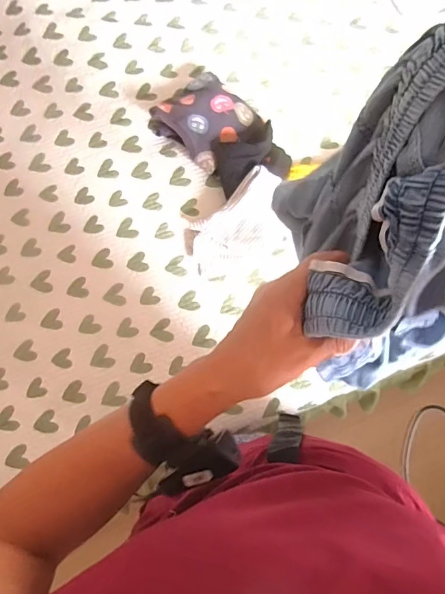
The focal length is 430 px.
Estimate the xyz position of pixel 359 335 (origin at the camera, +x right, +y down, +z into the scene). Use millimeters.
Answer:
(88, 25, 273)

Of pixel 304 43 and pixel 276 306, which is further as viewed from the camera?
pixel 304 43

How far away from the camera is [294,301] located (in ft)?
1.08

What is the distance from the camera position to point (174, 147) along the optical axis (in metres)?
1.05

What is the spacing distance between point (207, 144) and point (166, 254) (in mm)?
278

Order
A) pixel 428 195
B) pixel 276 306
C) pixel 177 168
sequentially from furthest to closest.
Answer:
pixel 177 168 > pixel 276 306 > pixel 428 195

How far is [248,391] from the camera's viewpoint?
0.32 metres

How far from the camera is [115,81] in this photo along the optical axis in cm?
109.2

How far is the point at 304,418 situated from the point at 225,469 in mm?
739

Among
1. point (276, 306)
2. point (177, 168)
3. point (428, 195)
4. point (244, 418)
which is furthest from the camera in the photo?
point (177, 168)

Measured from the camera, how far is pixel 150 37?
1.11 metres

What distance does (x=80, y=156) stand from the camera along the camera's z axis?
1.05 m

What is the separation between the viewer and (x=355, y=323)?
0.923 ft

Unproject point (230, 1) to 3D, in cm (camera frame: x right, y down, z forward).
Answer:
(2.2, -77.5, 112.9)

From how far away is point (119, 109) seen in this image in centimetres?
107.4

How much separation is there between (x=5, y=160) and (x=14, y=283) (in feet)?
1.02

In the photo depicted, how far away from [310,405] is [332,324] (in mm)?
714

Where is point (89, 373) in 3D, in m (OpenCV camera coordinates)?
(-0.288, 0.166, 0.929)

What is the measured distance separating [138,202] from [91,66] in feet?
1.28

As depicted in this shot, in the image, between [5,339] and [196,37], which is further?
[196,37]

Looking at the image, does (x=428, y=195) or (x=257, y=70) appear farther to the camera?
(x=257, y=70)

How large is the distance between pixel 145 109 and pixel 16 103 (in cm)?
32.4

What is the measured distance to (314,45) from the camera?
1113mm
